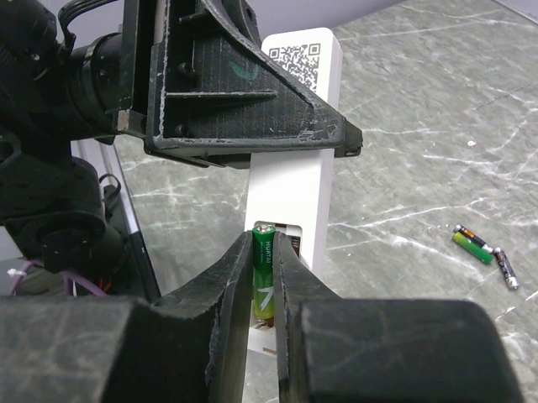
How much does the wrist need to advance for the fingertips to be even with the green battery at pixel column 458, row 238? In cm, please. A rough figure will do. about 12 centimetres
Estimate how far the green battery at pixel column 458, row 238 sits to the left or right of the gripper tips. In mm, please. 205 millimetres to the right
